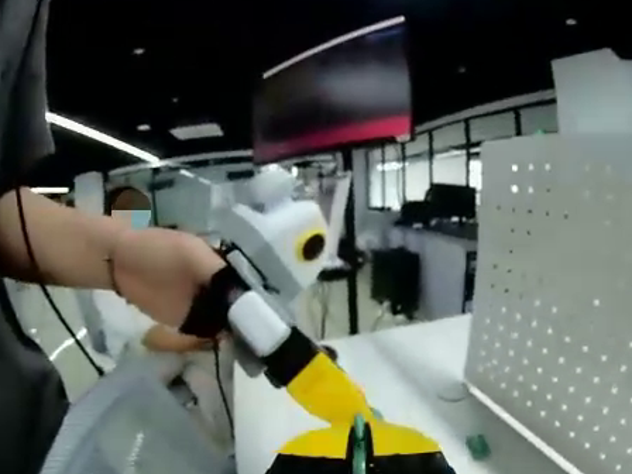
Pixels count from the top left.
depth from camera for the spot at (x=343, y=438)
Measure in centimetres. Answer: 8.5 cm or so.
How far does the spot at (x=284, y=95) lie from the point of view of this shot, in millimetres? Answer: I'd estimate 886 mm.
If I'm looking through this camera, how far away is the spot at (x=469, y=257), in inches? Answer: It's 80.0 in away.
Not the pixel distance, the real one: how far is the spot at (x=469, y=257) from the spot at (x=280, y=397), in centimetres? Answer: The distance is about 201.8 cm.
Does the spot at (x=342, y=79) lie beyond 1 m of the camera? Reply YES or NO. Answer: NO
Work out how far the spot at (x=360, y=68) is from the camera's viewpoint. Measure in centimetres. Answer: Around 68.2 cm.
